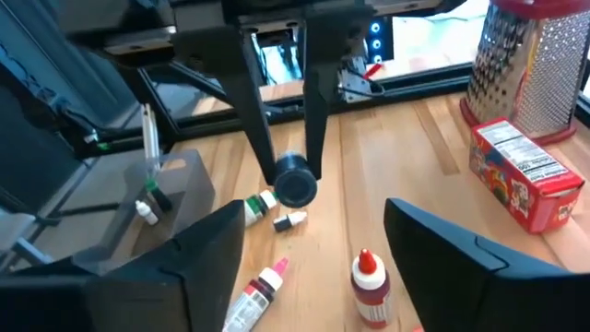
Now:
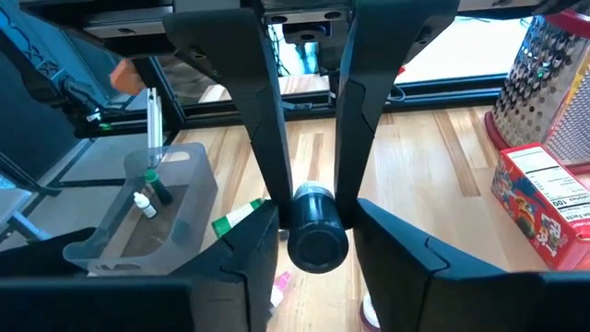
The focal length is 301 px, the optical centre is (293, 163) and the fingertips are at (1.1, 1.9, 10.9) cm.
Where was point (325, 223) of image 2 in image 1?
[298, 169]
